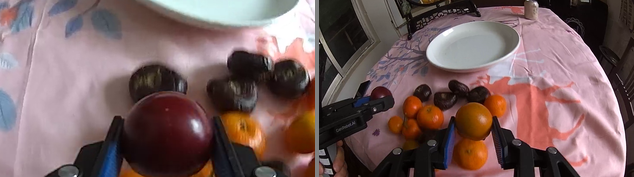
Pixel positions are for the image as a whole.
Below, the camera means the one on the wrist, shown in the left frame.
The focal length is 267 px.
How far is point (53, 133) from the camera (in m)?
0.185
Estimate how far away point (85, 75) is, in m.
0.220
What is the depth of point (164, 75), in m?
0.209
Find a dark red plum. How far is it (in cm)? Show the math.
Position in the image: (168, 133)
Edge pixels: (122, 136), (212, 136)
Span in pixels = 212 - 122 = 90 px
Real span ≈ 3.6 cm
Depth = focal length × real span / span in pixels = 267 × 3.6 / 90 = 10.7 cm
